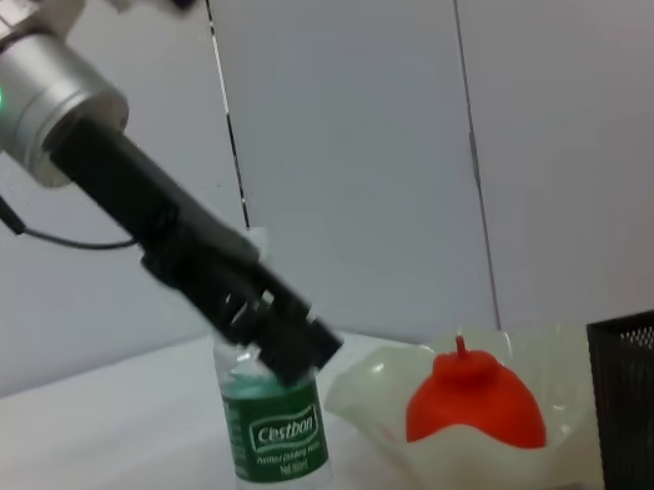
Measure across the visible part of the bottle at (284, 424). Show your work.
Actual size ~ 5.5 cm
Edges: (230, 434), (321, 418)
Size in pixels = sqrt((321 - 230)**2 + (434 - 418)**2) = 92 px
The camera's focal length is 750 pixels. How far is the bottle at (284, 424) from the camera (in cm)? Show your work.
Depth = focal length * actual size / size in pixels = 750 * 5.5 / 92 = 44.8 cm
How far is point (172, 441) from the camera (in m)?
0.633
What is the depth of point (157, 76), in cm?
94.5
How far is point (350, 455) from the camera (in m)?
0.542
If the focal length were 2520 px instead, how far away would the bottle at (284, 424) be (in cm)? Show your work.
Depth = focal length * actual size / size in pixels = 2520 * 5.5 / 92 = 150.7 cm
